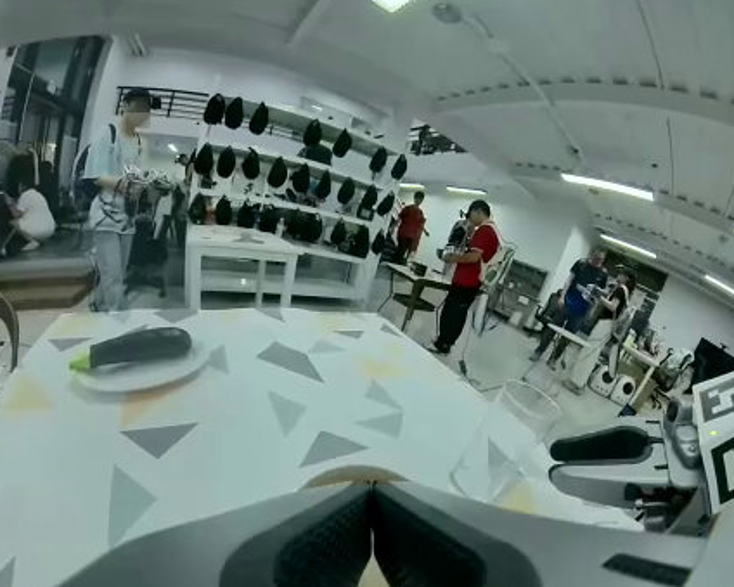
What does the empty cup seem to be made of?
Clear glass or plastic

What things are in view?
A dark vegetable on a plate, a clear cup, a patterned table, gripper jaws, shelves of dark objects, and several people.

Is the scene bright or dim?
Brightly lit

Verify: pixel <528, 496> has smaller depth from the camera than pixel <528, 141>.
Yes.

Please tell me the depth of the plate at pixel <139, 383> as seen from the camera. [m] A rough figure will do.
0.2 metres.

Seen from the camera, which is farther off, the dark vegetable at pixel <132, 350> or pixel <317, 193>?
Pixel <317, 193>.

how far between the plate at pixel <139, 383> and pixel <225, 191>
[m] A rough figure will do.
2.2 metres.

